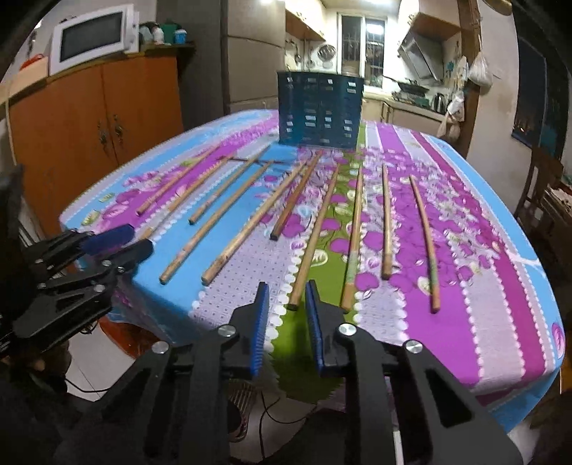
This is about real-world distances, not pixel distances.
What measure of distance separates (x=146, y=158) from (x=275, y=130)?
0.995ft

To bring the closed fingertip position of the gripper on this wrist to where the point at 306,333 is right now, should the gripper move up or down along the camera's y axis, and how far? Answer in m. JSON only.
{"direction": "down", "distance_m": 0.021}

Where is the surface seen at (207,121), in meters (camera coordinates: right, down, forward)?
(-0.409, -0.588, 0.960)

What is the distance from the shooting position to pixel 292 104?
0.326 metres

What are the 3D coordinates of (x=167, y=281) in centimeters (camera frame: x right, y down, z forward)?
(-9.1, 3.4, 14.6)

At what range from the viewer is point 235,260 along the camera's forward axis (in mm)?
165

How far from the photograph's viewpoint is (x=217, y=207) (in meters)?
0.221

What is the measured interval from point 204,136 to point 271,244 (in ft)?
1.420

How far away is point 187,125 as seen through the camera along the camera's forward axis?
1007 mm

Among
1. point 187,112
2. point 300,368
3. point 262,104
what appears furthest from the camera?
point 262,104

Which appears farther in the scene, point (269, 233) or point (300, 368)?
point (269, 233)

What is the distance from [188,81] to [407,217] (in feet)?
3.939

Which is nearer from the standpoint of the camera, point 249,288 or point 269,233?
point 249,288

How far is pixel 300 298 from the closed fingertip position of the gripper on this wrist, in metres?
0.011

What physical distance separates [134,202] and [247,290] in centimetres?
21.6

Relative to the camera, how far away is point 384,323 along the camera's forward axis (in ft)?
0.401

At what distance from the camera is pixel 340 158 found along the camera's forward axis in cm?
33.4

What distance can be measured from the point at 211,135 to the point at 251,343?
0.521 metres

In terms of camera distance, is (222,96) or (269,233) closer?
(269,233)

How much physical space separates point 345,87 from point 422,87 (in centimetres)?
217.2

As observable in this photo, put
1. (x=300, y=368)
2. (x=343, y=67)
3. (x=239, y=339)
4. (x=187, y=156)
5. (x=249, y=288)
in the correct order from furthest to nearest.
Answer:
1. (x=343, y=67)
2. (x=187, y=156)
3. (x=249, y=288)
4. (x=300, y=368)
5. (x=239, y=339)

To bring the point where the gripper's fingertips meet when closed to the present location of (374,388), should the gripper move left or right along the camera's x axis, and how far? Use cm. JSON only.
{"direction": "right", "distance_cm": 2.4}

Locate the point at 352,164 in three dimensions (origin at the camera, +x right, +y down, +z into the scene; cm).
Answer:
(9.9, -11.0, 31.5)

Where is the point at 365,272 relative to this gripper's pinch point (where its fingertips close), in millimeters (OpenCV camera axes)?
(57, -9, 26)

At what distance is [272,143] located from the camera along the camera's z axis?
393mm

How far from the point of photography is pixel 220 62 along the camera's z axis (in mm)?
740

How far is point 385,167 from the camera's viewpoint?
312 millimetres
